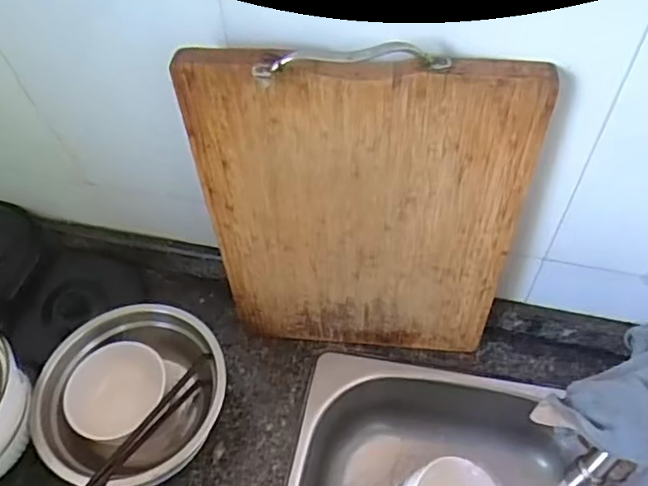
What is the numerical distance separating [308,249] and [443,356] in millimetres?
229

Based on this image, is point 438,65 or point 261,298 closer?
point 438,65

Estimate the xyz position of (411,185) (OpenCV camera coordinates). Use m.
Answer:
(0.073, -0.048, 0.486)

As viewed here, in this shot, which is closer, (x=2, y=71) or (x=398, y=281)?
(x=398, y=281)

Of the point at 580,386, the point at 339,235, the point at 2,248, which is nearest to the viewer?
the point at 580,386

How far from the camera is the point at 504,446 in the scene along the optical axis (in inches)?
26.91

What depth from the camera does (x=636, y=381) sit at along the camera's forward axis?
0.375m

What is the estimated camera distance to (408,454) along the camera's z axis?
70.9cm

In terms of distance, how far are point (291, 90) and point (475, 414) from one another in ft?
1.569

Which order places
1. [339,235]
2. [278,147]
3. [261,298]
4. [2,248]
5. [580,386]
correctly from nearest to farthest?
[580,386]
[278,147]
[339,235]
[261,298]
[2,248]

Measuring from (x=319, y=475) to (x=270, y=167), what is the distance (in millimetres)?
390

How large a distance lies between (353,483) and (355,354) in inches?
6.22

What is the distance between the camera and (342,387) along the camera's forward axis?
2.176 ft

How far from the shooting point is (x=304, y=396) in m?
0.660

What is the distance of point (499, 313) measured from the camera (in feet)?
2.150

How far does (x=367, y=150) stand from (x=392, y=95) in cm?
5.6

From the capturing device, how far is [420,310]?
62.6 cm

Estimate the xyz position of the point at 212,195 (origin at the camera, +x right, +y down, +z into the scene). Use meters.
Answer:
(-0.099, -0.042, 0.524)

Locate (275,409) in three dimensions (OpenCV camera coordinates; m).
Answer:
(-0.054, 0.186, 0.655)

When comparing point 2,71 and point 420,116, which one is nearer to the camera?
point 420,116

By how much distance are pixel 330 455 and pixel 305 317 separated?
17.8 centimetres

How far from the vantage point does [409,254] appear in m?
0.552

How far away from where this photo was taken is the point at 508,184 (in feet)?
1.528
